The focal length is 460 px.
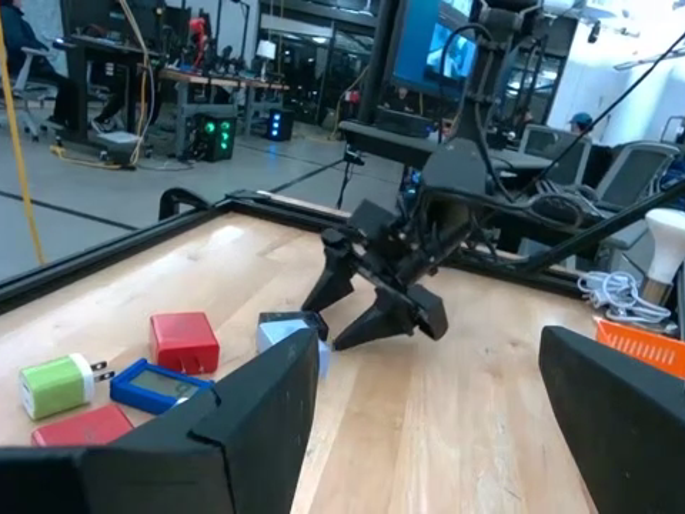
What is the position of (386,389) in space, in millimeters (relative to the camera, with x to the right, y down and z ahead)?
(39, 117, 406)

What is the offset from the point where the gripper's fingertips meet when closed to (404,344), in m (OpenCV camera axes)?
(0.046, 0.073, 0.377)

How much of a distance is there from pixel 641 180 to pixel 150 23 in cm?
365.5

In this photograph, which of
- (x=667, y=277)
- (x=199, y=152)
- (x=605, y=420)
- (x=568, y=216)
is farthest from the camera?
(x=199, y=152)

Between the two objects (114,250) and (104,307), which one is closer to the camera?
(104,307)

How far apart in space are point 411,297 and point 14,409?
30.7 centimetres

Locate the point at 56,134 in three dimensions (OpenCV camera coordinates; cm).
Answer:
(-236.6, -101.3, 405.7)

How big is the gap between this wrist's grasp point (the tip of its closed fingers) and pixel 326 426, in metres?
0.27

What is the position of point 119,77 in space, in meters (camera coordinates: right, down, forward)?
(-1.768, -1.426, 3.852)

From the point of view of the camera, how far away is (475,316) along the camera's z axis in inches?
22.94

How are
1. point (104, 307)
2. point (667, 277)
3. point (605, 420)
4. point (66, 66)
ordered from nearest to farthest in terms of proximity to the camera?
point (605, 420) → point (104, 307) → point (667, 277) → point (66, 66)

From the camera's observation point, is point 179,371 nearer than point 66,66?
Yes

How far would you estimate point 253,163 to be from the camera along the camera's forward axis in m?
4.39

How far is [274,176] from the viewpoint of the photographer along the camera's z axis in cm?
404.3

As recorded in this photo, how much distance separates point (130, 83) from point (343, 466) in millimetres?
4194

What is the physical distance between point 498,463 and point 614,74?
15.181 ft

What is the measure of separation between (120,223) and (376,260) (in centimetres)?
275.0

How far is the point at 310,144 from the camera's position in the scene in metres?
5.14

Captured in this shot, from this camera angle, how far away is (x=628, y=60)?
3.88m

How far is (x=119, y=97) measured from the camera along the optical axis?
3.92m

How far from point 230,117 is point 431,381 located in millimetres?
4338

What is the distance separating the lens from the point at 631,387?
0.226ft

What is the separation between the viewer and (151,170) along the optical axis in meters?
4.08

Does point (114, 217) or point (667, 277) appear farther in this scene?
point (114, 217)

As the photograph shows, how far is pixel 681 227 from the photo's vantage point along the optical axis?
57.4 cm

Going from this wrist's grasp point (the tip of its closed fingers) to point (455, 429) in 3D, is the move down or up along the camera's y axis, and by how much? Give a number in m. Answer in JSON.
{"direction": "down", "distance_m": 0.121}

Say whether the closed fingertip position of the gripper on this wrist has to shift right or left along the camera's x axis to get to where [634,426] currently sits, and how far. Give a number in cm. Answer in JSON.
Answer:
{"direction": "right", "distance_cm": 2.6}
